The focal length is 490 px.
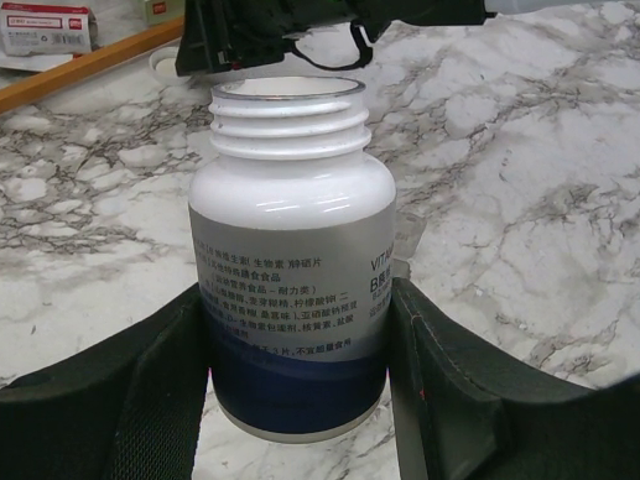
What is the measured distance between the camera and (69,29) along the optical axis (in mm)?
413

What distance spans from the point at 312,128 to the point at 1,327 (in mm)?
337

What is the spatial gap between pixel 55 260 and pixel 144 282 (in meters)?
0.068

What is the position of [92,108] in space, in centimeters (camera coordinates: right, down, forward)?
(-20.3, -11.8, 43.0)

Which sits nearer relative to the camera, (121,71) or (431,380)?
(431,380)

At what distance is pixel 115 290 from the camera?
0.365 m

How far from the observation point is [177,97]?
1.482 ft

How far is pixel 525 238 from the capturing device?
45.4cm

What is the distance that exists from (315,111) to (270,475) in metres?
0.298

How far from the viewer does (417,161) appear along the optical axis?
1.542 ft

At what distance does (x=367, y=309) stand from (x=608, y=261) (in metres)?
0.435

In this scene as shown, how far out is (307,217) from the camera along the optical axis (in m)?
0.101

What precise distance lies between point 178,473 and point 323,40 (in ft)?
1.619

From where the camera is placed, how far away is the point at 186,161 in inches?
16.67

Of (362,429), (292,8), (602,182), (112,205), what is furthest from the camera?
(602,182)

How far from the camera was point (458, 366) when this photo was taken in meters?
0.081

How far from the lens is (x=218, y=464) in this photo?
1.075 feet

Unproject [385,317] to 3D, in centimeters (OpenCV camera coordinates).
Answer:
(1.7, 2.0, 12.4)

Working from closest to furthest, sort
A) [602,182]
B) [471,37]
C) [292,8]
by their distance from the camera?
[292,8] → [602,182] → [471,37]

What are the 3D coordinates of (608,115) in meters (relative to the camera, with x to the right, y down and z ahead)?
(0.335, -0.145, 0.552)

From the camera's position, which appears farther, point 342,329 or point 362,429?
point 362,429

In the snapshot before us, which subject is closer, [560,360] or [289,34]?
[289,34]

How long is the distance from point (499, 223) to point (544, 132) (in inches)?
5.49
